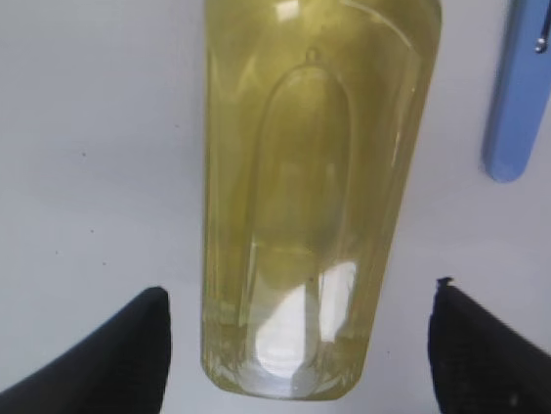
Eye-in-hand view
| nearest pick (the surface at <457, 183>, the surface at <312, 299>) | The surface at <312, 299>. |
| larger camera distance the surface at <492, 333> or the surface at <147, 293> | The surface at <147, 293>. |
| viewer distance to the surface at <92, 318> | 24 cm. |
